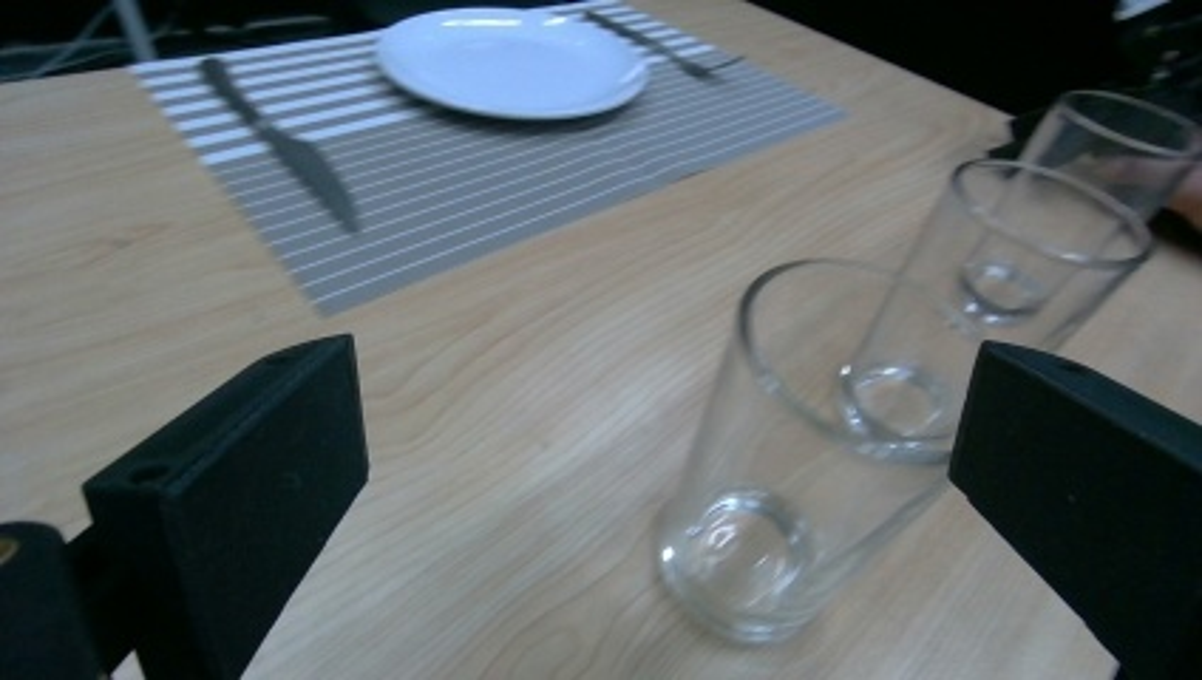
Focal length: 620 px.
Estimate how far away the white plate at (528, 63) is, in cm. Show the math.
Physical size ~ 19.7 cm
Opposite edges: (381, 63), (642, 63)
Size in the image = 642 - 381 = 261 px
Distance from the camera = focal length * physical size / size in the image = 620 * 19.7 / 261 = 46.8 cm
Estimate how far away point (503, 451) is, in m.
0.24
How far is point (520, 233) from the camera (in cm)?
33.8
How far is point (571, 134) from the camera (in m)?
0.42
